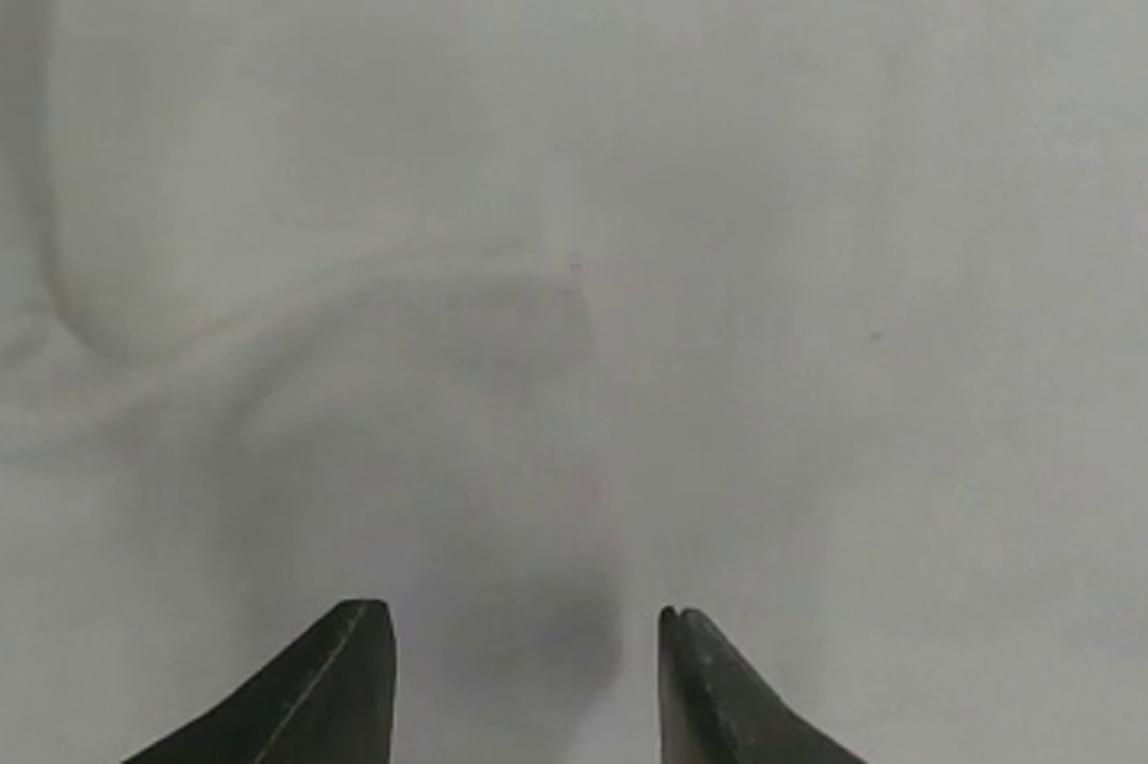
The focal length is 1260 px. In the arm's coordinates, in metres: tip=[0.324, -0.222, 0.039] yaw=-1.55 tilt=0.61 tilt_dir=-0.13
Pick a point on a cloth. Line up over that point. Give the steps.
Cloth: at (904, 156)
Going straight down, the gripper lands at: (508, 547)
Offset right in the image ≈ 0.055 m
Offset up in the image ≈ 0.054 m
Image right, in the arm's axes = (cos(yaw), sin(yaw)) = (cos(-1.55), sin(-1.55)) = (0.021, -1.000)
Image up, in the arm's axes = (-sin(yaw), cos(yaw)) = (1.000, 0.021)
Move = offset right × image right + offset up × image up = 0.055 × (0.021, -1.000) + 0.054 × (1.000, 0.021) = (0.055, -0.054) m
Goal = tip + move = (0.324, -0.222) + (0.055, -0.054) = (0.379, -0.276) m
Length of the move = √(0.055² + (-0.054)²) = 0.077 m
Lined up to begin with (within 0.02 m)? 0.077 ≥ 0.02, so no
